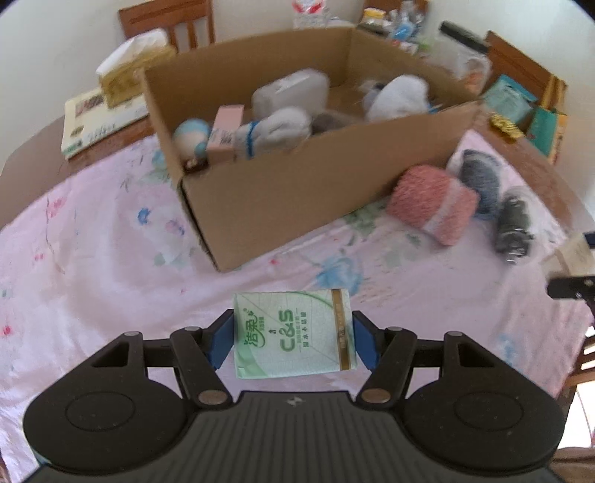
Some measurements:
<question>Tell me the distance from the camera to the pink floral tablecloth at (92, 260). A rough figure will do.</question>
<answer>21 cm</answer>
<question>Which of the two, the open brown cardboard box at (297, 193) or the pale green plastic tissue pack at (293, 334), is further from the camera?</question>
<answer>the open brown cardboard box</answer>
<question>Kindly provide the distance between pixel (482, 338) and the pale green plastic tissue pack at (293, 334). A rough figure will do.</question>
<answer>18 cm</answer>
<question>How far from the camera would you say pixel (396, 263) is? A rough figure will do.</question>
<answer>23 cm</answer>
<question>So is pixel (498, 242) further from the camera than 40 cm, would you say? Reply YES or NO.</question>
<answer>NO</answer>
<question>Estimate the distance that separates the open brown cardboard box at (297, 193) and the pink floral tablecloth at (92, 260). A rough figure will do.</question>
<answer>20 cm</answer>
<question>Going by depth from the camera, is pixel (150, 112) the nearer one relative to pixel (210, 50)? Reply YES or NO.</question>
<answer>YES</answer>
